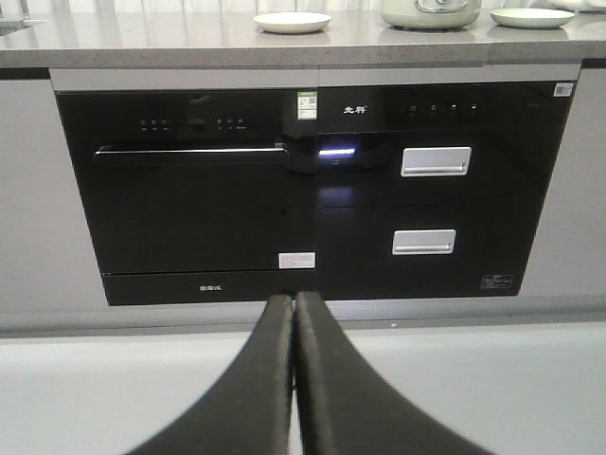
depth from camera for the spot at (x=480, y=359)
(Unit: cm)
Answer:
About 127 centimeters.
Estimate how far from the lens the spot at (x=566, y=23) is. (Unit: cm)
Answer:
Estimated at 118 centimeters.
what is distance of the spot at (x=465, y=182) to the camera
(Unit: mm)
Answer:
Looks like 1187 millimeters.
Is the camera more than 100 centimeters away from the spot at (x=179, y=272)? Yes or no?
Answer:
Yes.
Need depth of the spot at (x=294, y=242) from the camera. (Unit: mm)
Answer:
Roughly 1271 millimeters.
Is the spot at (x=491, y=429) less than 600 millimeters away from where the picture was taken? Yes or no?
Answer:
No.
